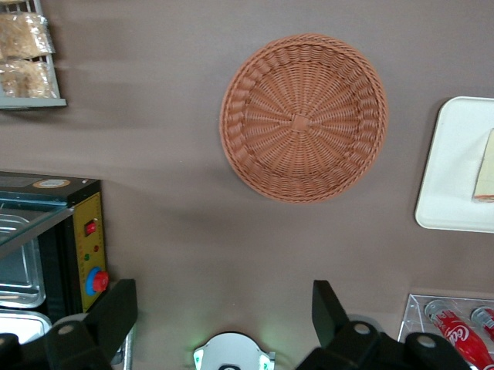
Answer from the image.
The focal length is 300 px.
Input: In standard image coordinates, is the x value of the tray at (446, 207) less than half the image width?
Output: No
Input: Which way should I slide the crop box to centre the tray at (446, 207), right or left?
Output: Right
